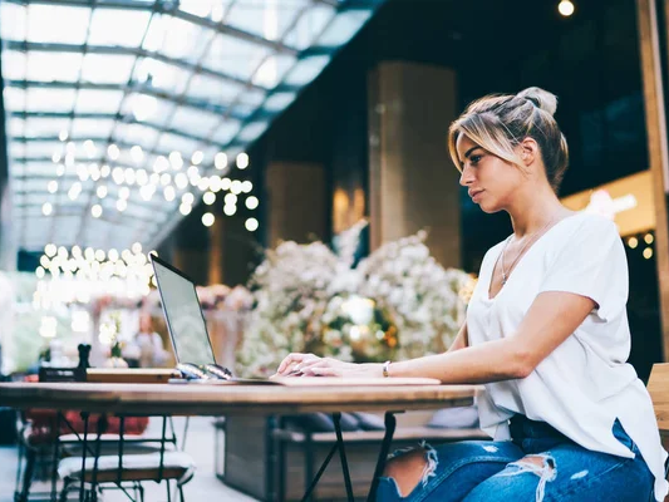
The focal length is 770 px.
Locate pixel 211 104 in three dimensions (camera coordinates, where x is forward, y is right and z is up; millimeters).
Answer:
(13091, -2092, 2486)

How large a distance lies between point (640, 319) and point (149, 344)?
6.46m

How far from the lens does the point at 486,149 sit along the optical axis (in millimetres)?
1558

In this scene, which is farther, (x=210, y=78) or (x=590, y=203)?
(x=210, y=78)

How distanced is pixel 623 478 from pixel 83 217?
885 inches

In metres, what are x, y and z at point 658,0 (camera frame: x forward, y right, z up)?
(5.20, 2.18, 1.68)

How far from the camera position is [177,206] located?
65.8 feet

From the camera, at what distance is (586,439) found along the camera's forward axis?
1341mm

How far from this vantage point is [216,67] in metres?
11.5

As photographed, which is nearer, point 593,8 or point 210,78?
point 593,8

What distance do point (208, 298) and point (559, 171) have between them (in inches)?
611

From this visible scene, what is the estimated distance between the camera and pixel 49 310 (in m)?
19.2

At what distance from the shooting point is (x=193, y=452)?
8260 mm

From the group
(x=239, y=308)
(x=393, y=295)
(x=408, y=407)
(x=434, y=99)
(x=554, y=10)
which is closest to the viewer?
(x=408, y=407)

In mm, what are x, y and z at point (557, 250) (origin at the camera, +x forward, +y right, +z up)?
(1454, 420, 1)

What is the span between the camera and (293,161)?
15.1 m

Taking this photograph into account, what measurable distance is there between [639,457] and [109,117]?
14.2 metres

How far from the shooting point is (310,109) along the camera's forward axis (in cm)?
1253

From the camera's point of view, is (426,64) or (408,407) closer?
(408,407)

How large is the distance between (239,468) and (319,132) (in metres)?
8.87

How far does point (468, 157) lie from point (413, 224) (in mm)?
8674

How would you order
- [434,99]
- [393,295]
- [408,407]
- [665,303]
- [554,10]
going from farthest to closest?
[434,99] > [554,10] > [393,295] > [665,303] > [408,407]

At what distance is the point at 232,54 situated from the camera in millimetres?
10917
